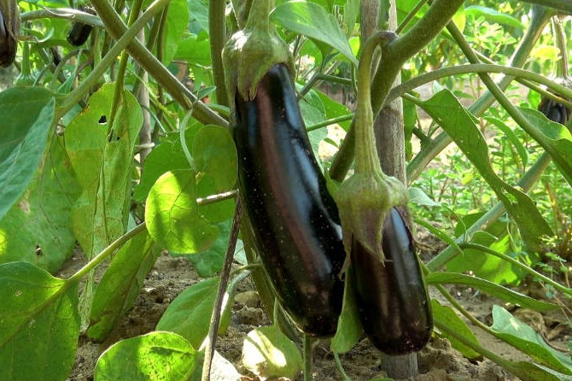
Not the length, the width: how wide is the small unripe eggplant located at (393, 290) (cm)? Number only.
4.4
Let's figure out how wide the eggplant located at (289, 204) is. Give it in cm. Number only.
5.0
Longest side of the green calyx located at (368, 174) — how long (cm)? Number only.
12.7
